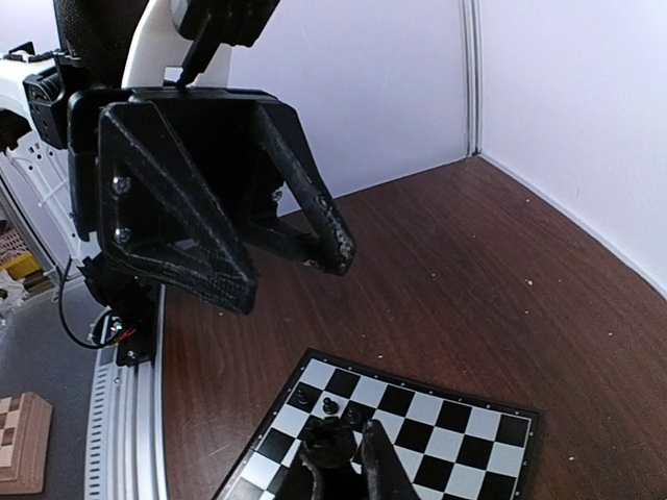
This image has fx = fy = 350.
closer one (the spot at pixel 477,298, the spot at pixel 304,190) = spot at pixel 304,190
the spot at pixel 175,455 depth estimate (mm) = 333
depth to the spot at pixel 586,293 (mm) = 411
